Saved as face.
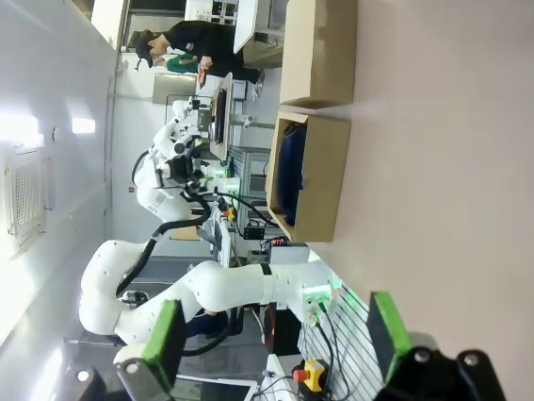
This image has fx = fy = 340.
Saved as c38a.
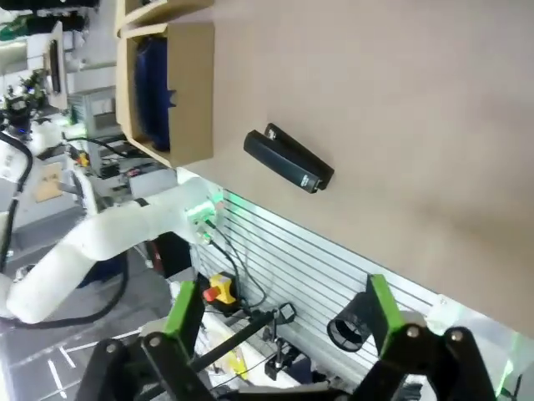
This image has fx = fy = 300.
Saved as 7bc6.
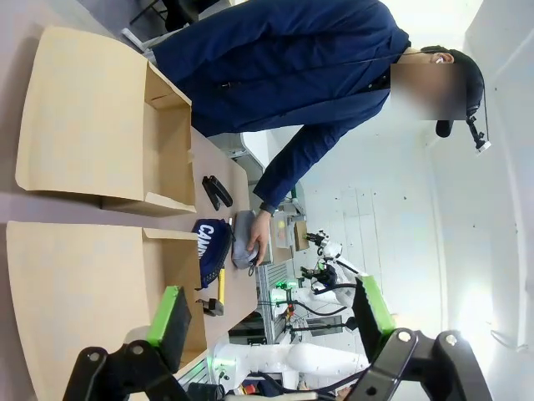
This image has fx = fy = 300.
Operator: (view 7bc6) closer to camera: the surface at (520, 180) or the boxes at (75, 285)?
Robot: boxes at (75, 285)
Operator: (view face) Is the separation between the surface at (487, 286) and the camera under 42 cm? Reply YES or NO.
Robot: YES
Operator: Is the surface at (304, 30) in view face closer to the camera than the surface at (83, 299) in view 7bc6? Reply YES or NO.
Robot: NO
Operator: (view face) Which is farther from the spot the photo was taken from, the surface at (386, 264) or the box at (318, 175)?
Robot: box at (318, 175)
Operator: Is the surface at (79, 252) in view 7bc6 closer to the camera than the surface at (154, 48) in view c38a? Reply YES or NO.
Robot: YES
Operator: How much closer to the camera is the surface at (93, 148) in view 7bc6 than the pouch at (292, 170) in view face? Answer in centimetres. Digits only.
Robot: 37.7
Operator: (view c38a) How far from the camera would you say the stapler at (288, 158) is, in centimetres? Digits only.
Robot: 36.2
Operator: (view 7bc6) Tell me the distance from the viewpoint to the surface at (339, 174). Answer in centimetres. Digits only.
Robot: 374.5
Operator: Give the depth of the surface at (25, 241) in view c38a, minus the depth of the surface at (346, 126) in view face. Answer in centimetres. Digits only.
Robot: 317.4
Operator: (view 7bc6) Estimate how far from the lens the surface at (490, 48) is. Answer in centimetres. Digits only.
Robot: 184.7
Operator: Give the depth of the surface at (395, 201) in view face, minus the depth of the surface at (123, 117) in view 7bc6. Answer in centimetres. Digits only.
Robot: 8.5
